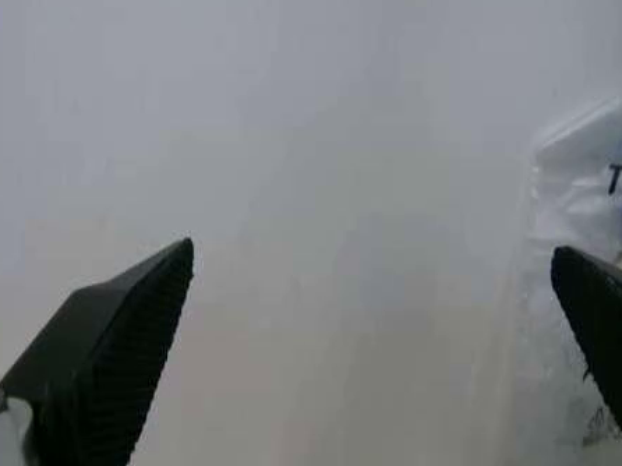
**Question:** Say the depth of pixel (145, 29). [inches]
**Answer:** approximately 19.9 in

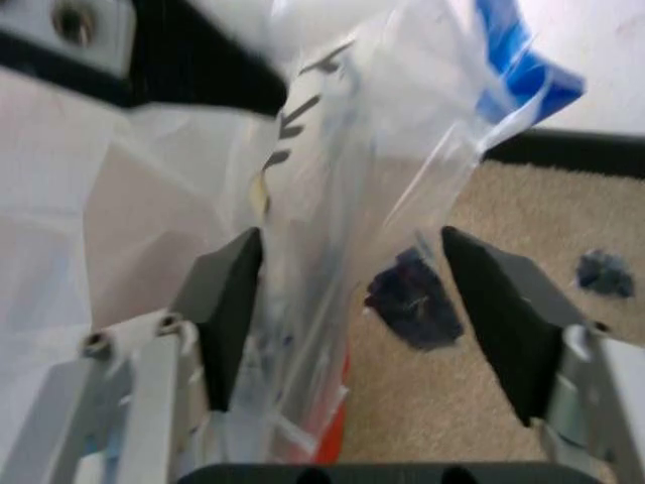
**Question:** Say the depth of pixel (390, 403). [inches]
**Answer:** approximately 14.2 in

